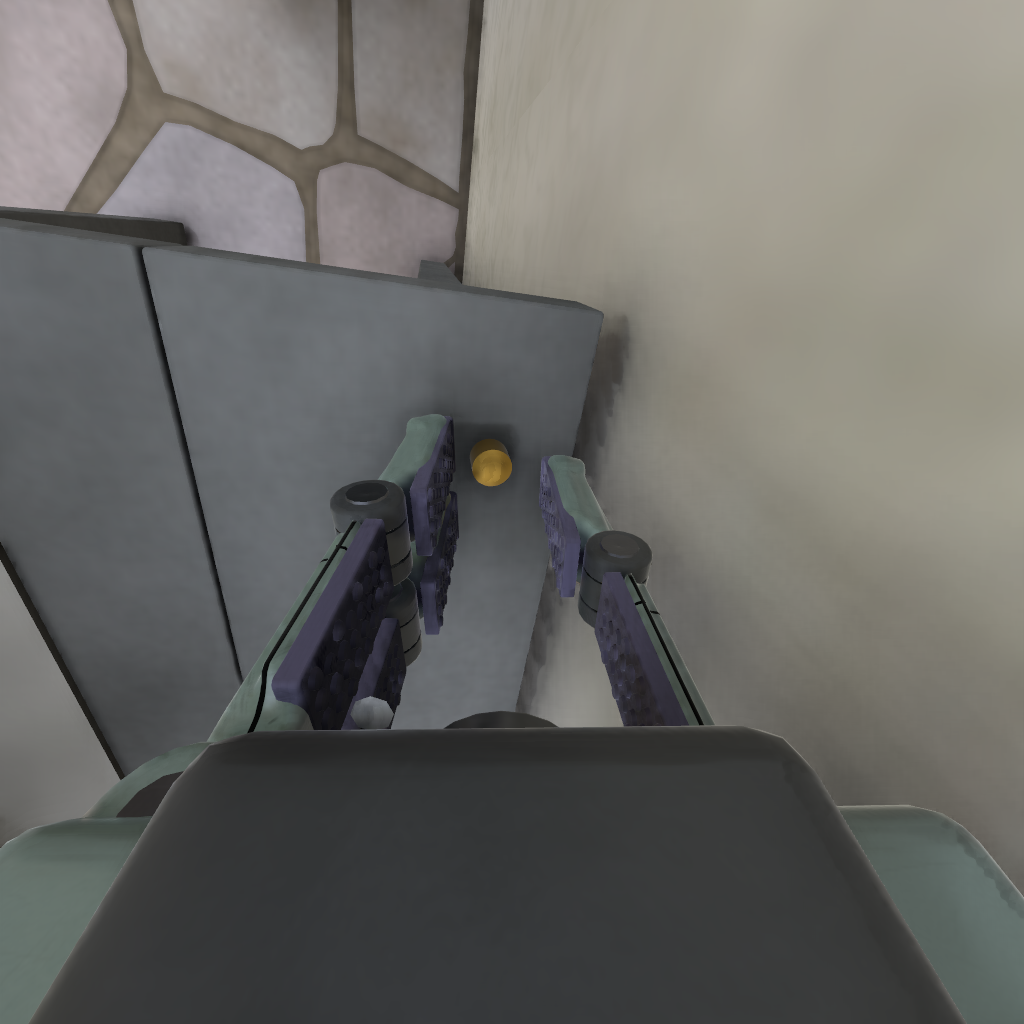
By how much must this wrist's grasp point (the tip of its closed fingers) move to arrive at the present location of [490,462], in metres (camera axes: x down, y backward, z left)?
(-0.016, -0.020, 0.003)

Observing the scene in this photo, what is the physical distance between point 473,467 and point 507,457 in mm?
12

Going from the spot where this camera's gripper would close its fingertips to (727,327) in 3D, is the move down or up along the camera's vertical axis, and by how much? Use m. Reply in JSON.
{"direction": "up", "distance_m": 0.044}

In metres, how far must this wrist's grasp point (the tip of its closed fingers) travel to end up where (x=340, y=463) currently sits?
0.063

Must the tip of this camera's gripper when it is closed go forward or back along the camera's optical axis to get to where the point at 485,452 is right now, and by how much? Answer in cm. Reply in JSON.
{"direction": "forward", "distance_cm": 2.0}

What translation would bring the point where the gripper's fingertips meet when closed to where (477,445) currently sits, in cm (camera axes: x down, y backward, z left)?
(-2.3, -2.6, 0.8)

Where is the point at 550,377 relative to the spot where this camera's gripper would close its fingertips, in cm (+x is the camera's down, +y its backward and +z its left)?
(-4.5, -2.0, -1.7)

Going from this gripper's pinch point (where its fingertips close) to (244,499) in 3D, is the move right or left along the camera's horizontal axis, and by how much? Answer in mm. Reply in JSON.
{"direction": "left", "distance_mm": 90}

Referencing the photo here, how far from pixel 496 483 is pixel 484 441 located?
1.6 centimetres

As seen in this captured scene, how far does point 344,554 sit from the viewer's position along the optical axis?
0.076 metres

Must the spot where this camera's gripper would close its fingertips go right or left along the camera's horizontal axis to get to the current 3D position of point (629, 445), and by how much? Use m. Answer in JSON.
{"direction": "right", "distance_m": 0.046}

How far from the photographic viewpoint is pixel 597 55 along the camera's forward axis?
0.204 metres

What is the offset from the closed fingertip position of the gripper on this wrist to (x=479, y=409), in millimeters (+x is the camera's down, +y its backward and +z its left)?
(-34, -22, 7)

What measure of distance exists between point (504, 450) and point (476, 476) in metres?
0.013

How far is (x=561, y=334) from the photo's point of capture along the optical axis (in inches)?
5.76

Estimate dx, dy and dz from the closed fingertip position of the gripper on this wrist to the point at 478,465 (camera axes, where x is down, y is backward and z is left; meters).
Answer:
(-0.015, -0.021, 0.007)

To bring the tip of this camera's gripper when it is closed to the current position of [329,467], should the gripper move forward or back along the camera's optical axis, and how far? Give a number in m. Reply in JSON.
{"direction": "forward", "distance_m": 0.024}

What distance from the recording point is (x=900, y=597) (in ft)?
0.226

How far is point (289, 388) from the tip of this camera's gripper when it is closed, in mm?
77

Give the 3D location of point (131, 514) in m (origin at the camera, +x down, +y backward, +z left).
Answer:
(0.001, -0.154, 0.131)
